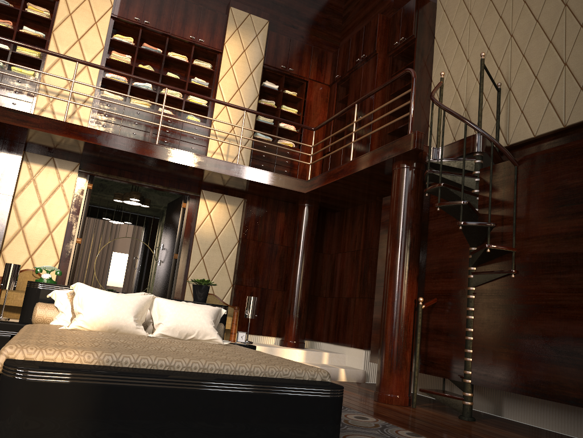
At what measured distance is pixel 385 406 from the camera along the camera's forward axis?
13.7ft

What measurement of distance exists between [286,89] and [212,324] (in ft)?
16.9

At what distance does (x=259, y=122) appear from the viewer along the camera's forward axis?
23.9 ft

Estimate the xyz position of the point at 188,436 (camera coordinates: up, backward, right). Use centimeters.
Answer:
(-83, -193, -39)

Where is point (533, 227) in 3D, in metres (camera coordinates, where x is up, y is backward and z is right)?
(-0.06, -3.74, 1.79)

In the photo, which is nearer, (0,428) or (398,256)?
(0,428)

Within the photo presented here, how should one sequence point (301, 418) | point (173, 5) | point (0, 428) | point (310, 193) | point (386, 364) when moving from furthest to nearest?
point (173, 5)
point (310, 193)
point (386, 364)
point (301, 418)
point (0, 428)

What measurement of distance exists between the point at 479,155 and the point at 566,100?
2.89 feet

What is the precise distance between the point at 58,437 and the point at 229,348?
4.32ft

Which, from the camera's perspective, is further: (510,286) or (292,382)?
(510,286)

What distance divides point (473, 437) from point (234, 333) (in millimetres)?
3307

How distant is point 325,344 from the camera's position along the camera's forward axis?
22.5 feet

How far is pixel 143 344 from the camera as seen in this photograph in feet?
8.49

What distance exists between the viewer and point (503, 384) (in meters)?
3.72

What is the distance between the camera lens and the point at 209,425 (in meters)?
1.97

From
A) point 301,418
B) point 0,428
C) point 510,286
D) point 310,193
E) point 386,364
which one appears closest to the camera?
point 0,428

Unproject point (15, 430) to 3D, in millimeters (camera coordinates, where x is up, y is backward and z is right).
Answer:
(-710, -1701, -929)

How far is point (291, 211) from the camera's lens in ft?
23.0

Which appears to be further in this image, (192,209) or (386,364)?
(192,209)

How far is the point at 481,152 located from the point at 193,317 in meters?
2.79

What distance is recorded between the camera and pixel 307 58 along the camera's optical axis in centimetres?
764

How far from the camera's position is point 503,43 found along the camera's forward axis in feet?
17.0

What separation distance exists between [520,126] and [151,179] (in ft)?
14.2
